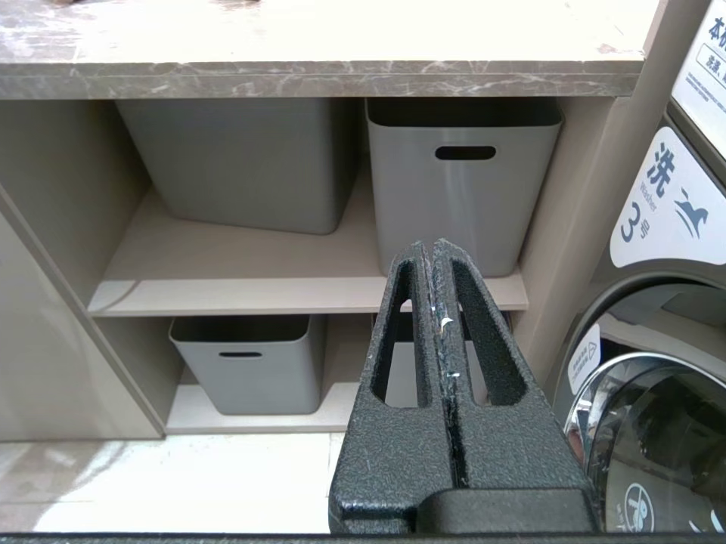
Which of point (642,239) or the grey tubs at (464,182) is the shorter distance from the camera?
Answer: That's point (642,239).
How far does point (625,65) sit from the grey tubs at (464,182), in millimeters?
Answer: They're about 256 mm apart.
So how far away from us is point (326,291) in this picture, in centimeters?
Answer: I'd say 83.7 cm.
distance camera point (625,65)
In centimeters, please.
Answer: Around 46.1 cm.
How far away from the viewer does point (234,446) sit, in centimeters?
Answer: Estimated at 111.3 cm.
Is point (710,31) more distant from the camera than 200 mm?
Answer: yes
